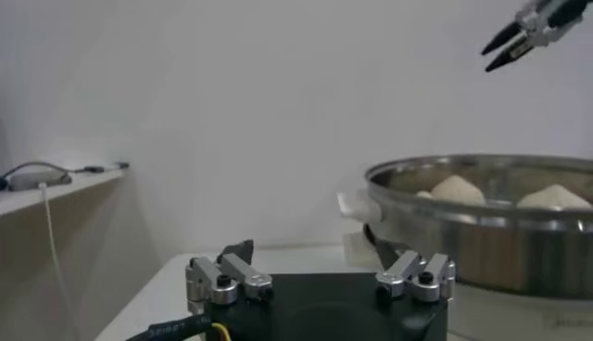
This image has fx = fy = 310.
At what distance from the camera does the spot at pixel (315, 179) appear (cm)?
~69.5 cm
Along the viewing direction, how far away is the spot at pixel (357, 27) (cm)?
~62.9 cm
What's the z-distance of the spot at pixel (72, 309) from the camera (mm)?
~786 mm
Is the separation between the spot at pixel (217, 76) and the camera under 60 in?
Yes
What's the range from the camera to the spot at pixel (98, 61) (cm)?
~66.3 cm
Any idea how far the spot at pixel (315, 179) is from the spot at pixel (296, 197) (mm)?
~61 mm
